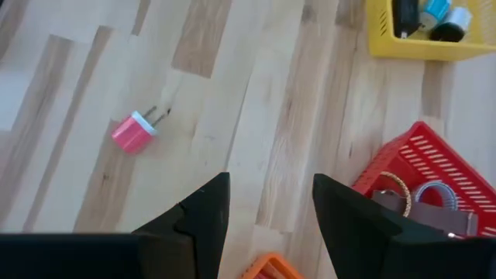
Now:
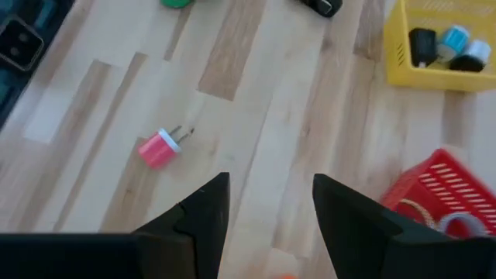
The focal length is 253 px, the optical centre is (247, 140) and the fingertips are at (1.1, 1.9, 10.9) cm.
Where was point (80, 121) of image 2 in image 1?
[44, 105]
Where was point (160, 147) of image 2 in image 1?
[134, 131]
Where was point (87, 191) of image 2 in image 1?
[60, 178]
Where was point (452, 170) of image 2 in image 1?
[430, 141]
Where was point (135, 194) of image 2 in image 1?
[112, 179]
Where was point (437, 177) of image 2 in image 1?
[415, 149]
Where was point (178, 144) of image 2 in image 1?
[154, 127]
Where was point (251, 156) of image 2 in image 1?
[232, 135]
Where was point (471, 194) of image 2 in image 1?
[445, 164]
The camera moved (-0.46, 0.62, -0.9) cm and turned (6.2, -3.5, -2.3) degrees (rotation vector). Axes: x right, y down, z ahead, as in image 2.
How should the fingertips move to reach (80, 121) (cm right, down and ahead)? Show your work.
Same point in image 1: (44, 105)
Lens distortion: small
With the camera's turn undone = (44, 105) rotated by (-6.2, 3.5, 2.3) degrees = (71, 126)
Disparity in x = 71 − 80 = -9 px, too small to triangulate
Estimated depth ≈ 28.6 cm
Right of the camera = (x − centre x) × depth / focal length = (80 − 247) × 28.6 / 253 = -18.9 cm
Down from the camera = (y − centre y) × depth / focal length = (121 − 140) × 28.6 / 253 = -2.1 cm
From the fingertips = (right, down, depth) − fingertips = (-18.9, -2.1, 28.6) − (1.1, 1.9, 10.9) = (-20.0, -4.0, 17.7) cm
Would the fingertips close on that exact spot? no
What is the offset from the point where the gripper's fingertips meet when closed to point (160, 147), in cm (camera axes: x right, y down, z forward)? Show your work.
Same point in image 1: (134, 131)
Lens distortion: small
With the camera's turn undone = (134, 131) rotated by (-6.2, 3.5, 2.3) degrees = (152, 154)
Disparity in x = 152 − 160 = -8 px, too small to triangulate
Estimated depth ≈ 25.6 cm
Right of the camera = (x − centre x) × depth / focal length = (160 − 247) × 25.6 / 253 = -8.8 cm
Down from the camera = (y − centre y) × depth / focal length = (147 − 140) × 25.6 / 253 = 0.7 cm
From the fingertips = (right, down, depth) − fingertips = (-8.8, 0.7, 25.6) − (1.1, 1.9, 10.9) = (-9.9, -1.2, 14.7) cm
Would the fingertips close on that exact spot? no
